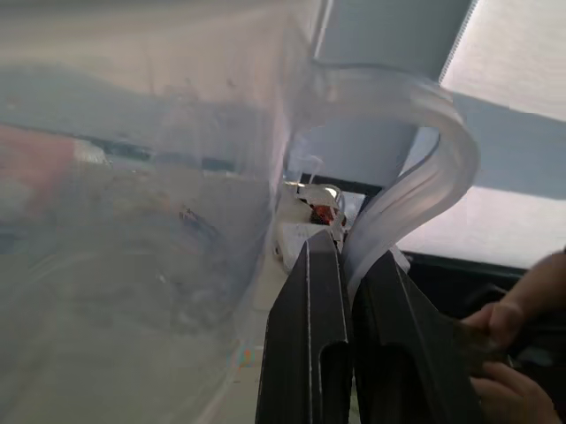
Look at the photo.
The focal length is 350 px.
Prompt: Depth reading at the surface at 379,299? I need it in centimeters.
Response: 6.6 centimeters

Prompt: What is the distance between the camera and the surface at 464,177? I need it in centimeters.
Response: 6.8 centimeters

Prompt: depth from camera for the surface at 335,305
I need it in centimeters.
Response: 6.4 centimeters

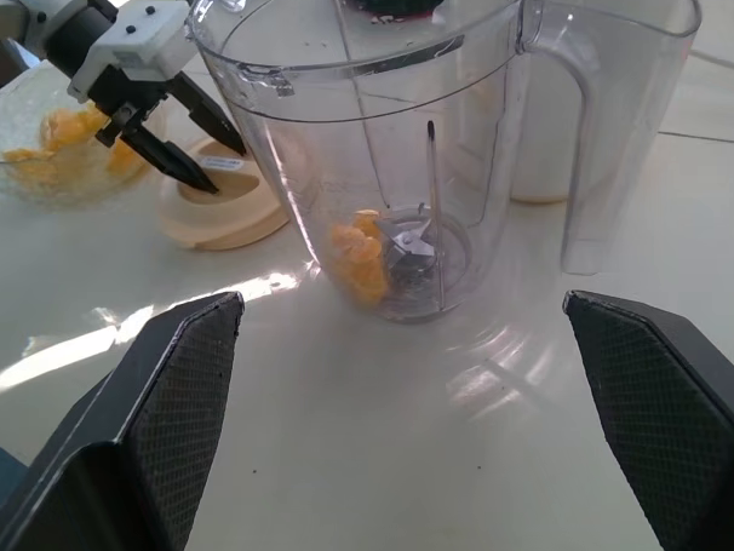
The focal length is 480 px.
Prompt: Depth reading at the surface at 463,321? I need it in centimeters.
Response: 27.9 centimeters

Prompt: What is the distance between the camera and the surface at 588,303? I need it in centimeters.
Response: 9.2 centimeters

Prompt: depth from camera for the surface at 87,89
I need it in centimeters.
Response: 29.9 centimeters

